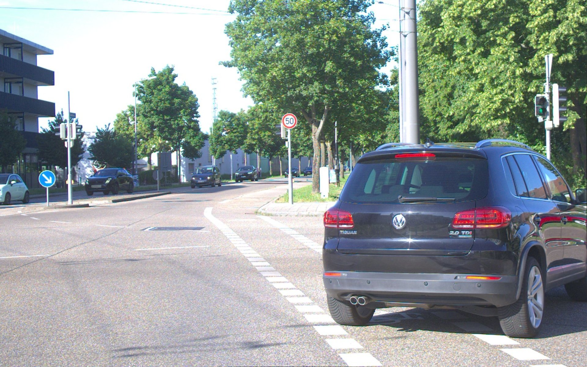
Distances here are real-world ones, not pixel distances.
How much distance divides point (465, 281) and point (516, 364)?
729 millimetres

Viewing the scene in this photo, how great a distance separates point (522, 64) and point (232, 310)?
847 inches

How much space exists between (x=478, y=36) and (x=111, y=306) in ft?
76.9

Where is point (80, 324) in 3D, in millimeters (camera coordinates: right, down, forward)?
(-1947, 1333, 9683)

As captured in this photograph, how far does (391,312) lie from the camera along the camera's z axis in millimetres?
8631

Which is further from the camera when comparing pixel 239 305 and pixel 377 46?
pixel 377 46

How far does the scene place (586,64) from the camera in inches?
1205

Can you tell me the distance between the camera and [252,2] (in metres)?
49.9

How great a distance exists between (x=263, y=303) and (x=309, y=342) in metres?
2.52

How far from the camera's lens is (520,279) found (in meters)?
8.18

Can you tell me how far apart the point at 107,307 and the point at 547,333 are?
450cm

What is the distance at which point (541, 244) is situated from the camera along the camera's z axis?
345 inches

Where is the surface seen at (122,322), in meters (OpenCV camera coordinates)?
(-1.60, 1.34, 9.94)

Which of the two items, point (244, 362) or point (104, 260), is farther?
point (104, 260)

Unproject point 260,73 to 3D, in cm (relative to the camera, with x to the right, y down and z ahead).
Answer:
(-148, -492, 4886)

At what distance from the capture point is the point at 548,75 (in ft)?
102

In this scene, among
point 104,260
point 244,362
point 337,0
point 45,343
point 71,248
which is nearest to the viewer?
point 244,362

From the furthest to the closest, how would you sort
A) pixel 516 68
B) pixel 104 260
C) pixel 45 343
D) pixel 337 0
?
1. pixel 337 0
2. pixel 516 68
3. pixel 104 260
4. pixel 45 343

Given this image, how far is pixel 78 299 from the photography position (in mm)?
11692

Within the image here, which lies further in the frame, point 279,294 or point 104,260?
point 104,260

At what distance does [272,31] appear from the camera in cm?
5370

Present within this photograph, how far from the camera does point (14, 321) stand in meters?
9.89

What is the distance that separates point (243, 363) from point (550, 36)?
2360cm
